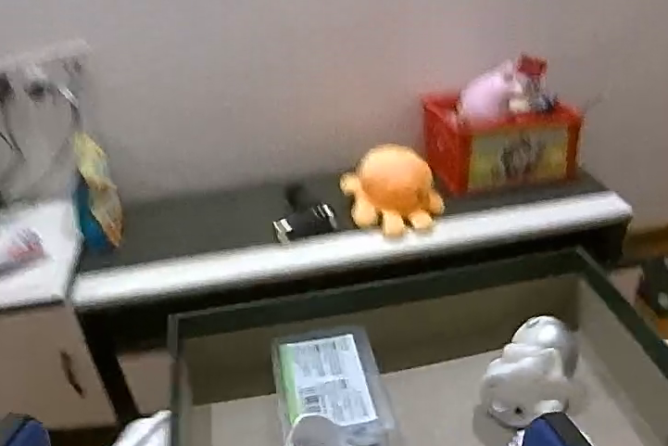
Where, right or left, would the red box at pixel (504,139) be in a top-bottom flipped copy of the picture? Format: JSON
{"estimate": "right"}
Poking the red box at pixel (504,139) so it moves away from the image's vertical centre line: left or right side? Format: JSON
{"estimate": "left"}
